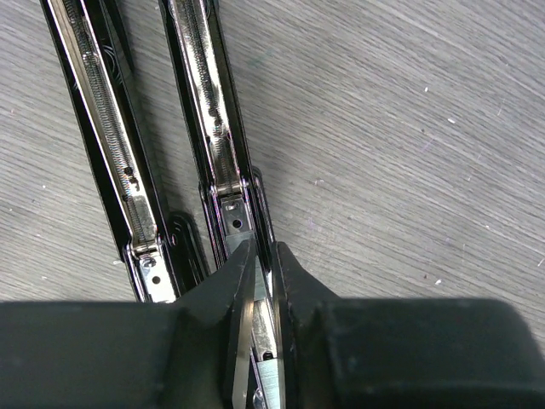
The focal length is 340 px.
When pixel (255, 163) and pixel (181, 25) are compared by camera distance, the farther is pixel (255, 163).
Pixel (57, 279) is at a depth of 0.18 m.
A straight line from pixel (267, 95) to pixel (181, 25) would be 0.05 m long.
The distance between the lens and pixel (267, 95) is 0.16 m.
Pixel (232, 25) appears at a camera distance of 0.16 m.
